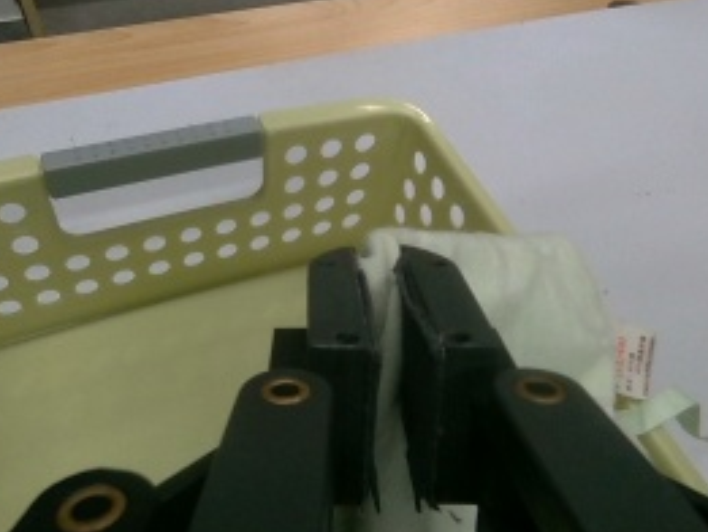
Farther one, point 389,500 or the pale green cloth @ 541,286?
The farther one is the pale green cloth @ 541,286.

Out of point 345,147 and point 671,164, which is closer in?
Point 345,147, I think.

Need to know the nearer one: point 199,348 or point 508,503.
That's point 508,503.

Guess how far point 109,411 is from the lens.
Roughly 22.8 centimeters from the viewpoint.

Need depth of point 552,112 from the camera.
Point 552,112 sits about 38.7 centimeters away.

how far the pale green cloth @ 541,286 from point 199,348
Close to 16.4 centimeters.

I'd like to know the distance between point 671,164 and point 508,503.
Straight line: 36.1 centimeters.

